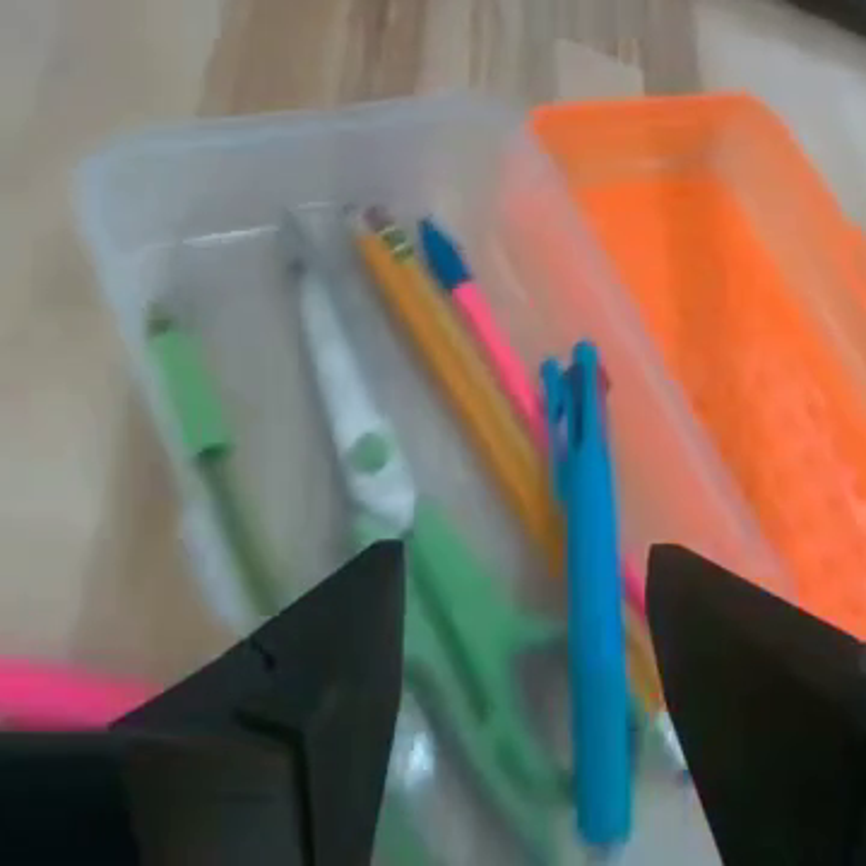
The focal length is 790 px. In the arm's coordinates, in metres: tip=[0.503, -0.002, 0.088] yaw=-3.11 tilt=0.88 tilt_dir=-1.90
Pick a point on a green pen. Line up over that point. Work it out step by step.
Green pen: pixel (196, 395)
Spot straight below the gripper: (339, 676)
Error right in the image ~ -0.044 m
Error up in the image ~ 0.063 m
Image right, in the arm's axes = (cos(yaw), sin(yaw)) = (cos(-3.11), sin(-3.11)) = (-1.000, -0.032)
Image up, in the arm's axes = (-sin(yaw), cos(yaw)) = (0.032, -1.000)
Move = error right * image right + error up * image up = -0.044 * (-1.000, -0.032) + 0.063 * (0.032, -1.000) = (0.046, -0.062) m
Goal = tip + move = (0.503, -0.002) + (0.046, -0.062) = (0.549, -0.064) m
Distance to move = sqrt(0.046**2 + (-0.062)**2) = 0.077 m
Lined up before moving (within 0.02 m)? 0.077 >= 0.02, so no
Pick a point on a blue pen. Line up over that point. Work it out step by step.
Blue pen: pixel (585, 578)
Spot straight below the gripper: (339, 676)
Error right in the image ~ 0.055 m
Error up in the image ~ 0.024 m
Image right, in the arm's axes = (cos(yaw), sin(yaw)) = (cos(-3.11), sin(-3.11)) = (-1.000, -0.032)
Image up, in the arm's axes = (-sin(yaw), cos(yaw)) = (0.032, -1.000)
Move = error right * image right + error up * image up = 0.055 * (-1.000, -0.032) + 0.024 * (0.032, -1.000) = (-0.054, -0.026) m
Goal = tip + move = (0.503, -0.002) + (-0.054, -0.026) = (0.449, -0.028) m
Distance to move = sqrt((-0.054)**2 + (-0.026)**2) = 0.060 m
Lined up before moving (within 0.02 m)? 0.060 >= 0.02, so no
